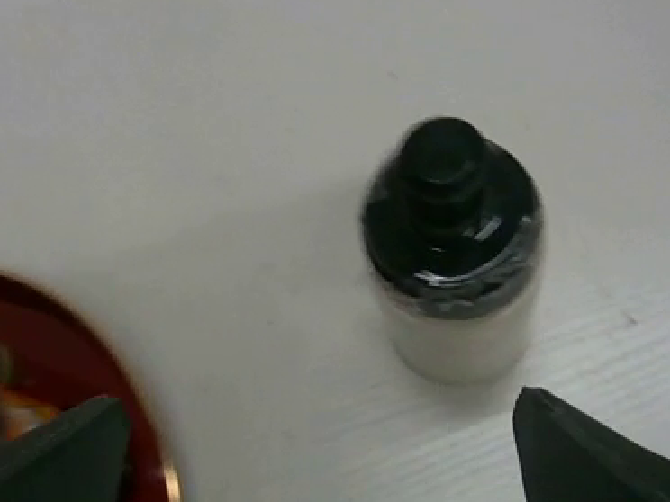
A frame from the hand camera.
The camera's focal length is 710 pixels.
The point at x=485, y=306 is at a depth of 0.22 m.
The camera sees the point at x=543, y=62 at a depth of 0.38 m.
Going straight from the point at x=485, y=306 to the point at x=38, y=481 covers 0.15 m.
Comparing the point at x=38, y=481 with the point at x=65, y=299, the nearer to the camera is the point at x=38, y=481.
The point at x=108, y=405 is at a depth of 0.14 m.
The z-distance from the camera to the point at x=276, y=137 is 0.39 m.
The point at x=44, y=382 is at a depth of 0.36 m.
